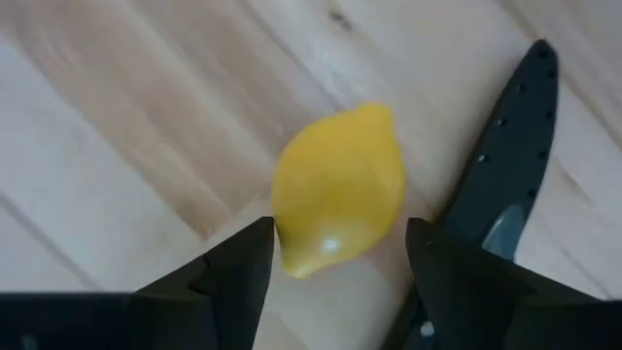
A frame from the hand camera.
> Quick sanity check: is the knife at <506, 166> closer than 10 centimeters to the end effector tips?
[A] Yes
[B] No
A
